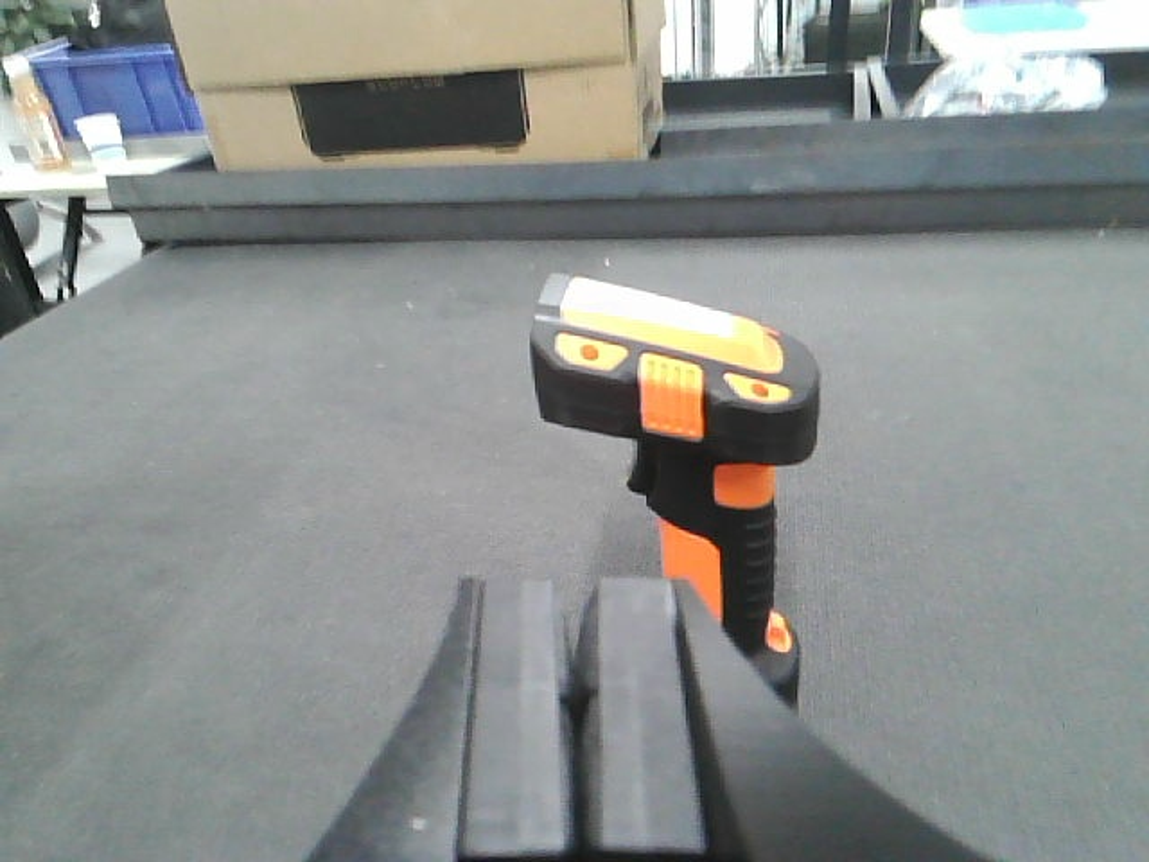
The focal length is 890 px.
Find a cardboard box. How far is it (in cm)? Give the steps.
Position in the image: (564, 112)
Edges: (219, 165), (659, 74)
Size in the image = √((659 - 219)² + (165 - 74)²) = 449 px
Real size ≈ 49.0 cm
Distance = focal length · real size / size in the image = 890 · 49.0 / 449 = 97.1 cm
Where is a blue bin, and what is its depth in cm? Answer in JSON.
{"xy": [133, 81], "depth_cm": 164.8}
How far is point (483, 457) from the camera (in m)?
0.570
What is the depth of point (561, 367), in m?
0.287
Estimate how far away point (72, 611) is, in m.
0.473
